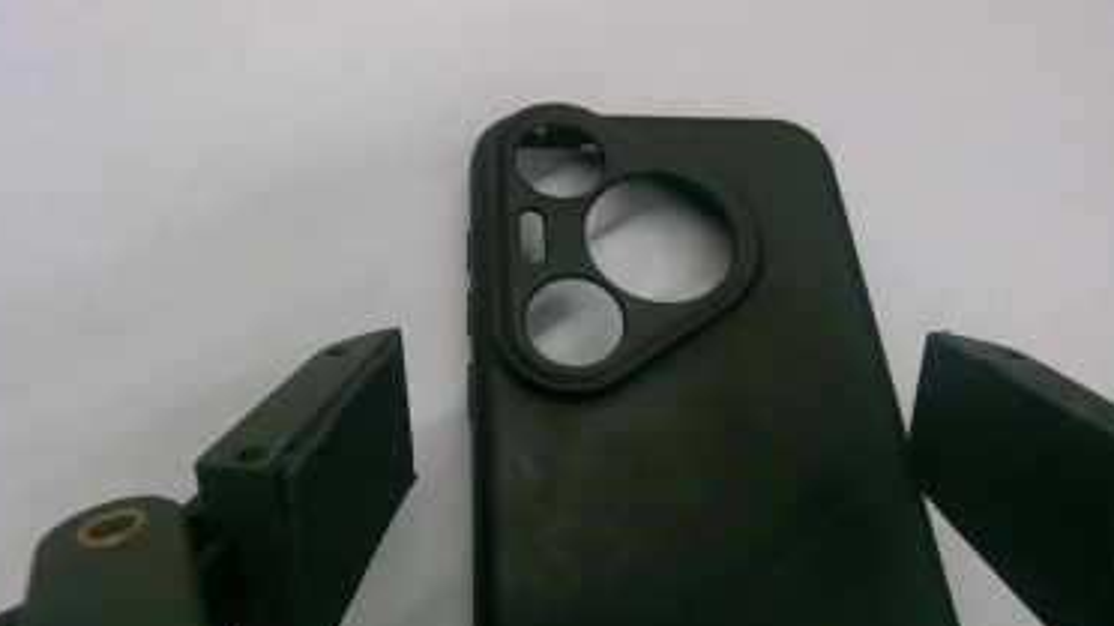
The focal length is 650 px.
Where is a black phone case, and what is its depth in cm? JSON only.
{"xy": [711, 579], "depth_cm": 10.4}
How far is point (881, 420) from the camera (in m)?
0.118
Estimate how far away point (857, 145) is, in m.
0.157
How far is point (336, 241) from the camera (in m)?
0.131
